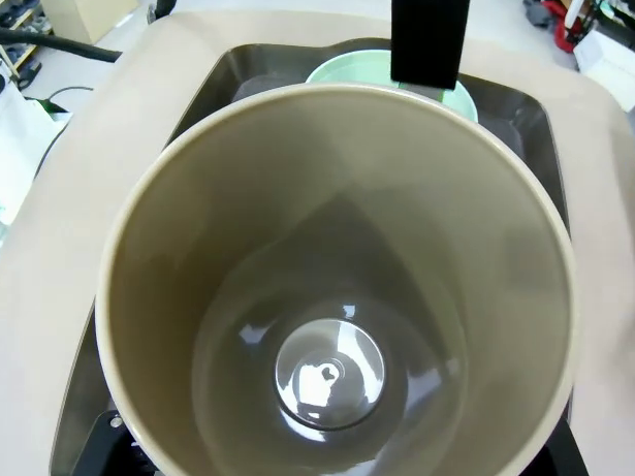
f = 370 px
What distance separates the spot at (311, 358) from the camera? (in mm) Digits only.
153
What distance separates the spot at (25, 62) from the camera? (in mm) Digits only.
1765
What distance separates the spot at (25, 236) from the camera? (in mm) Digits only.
254
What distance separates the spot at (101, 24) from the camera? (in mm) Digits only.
1856
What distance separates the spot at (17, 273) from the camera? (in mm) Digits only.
239
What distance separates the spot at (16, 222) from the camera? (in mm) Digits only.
261
